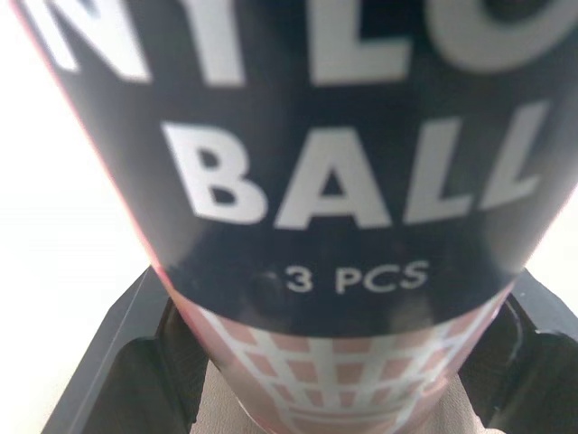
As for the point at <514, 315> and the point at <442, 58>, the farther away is the point at <514, 315>.
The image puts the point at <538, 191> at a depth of 4 cm.
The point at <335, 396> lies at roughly 6 cm from the camera.
